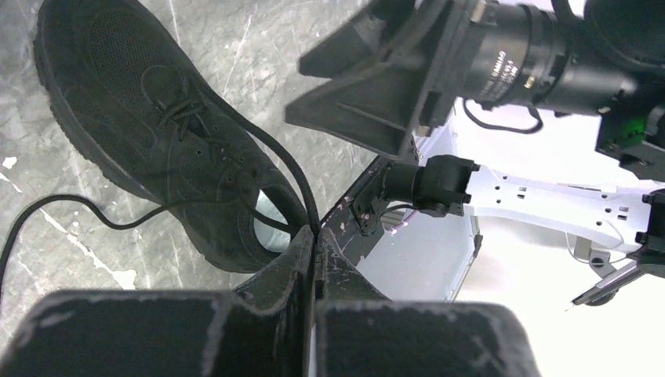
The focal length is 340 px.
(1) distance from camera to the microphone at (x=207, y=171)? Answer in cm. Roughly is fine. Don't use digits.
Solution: can't see any microphone
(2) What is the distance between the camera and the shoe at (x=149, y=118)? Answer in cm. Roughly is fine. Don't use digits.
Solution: twenty-three centimetres
